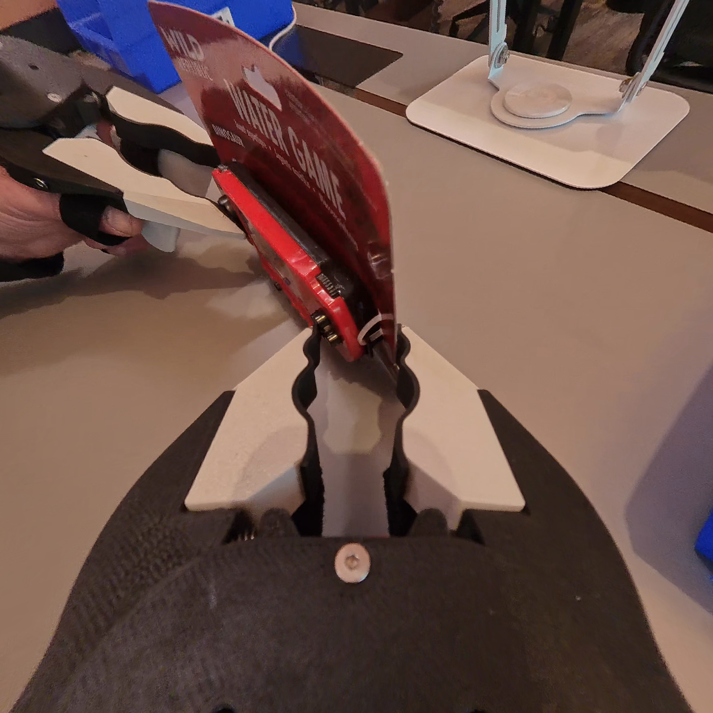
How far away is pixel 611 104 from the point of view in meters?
0.285

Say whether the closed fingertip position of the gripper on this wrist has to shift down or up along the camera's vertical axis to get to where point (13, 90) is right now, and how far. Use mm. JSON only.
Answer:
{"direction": "up", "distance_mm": 128}

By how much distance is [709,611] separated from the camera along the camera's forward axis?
0.131m

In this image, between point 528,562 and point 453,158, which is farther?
point 453,158

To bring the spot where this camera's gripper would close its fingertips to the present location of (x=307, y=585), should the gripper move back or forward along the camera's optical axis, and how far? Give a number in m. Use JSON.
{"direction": "back", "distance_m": 0.106}

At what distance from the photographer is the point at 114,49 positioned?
39.4cm

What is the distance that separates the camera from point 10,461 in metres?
0.205

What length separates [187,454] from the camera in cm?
7.2

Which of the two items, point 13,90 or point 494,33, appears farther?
point 494,33

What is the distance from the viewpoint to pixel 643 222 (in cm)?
22.8

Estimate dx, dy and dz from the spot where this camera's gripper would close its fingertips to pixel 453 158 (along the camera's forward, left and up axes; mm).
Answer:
(138, -94, 177)

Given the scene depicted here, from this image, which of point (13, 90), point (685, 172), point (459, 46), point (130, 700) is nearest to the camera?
point (130, 700)

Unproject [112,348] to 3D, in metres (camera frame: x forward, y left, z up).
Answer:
(0.238, 0.194, 0.006)

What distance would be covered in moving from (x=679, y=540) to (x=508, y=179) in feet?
0.909

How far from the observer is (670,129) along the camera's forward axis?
26.4 cm

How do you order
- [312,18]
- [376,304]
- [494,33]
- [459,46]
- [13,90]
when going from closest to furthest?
[376,304]
[13,90]
[494,33]
[459,46]
[312,18]

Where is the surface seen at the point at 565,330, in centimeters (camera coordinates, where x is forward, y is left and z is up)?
(19.8, -13.8, 1.7)

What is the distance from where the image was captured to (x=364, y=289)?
0.433ft

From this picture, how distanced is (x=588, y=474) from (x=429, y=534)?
0.503ft

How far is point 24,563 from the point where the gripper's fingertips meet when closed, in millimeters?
238

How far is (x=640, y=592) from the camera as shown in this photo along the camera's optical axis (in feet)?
0.447

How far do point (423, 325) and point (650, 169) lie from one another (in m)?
0.243

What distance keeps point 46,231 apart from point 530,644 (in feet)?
1.055

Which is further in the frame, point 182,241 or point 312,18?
point 312,18

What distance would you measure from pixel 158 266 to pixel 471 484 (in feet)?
1.036

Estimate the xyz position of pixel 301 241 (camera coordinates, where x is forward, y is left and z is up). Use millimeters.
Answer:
(144, 27, 55)

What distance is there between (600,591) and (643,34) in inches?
56.08
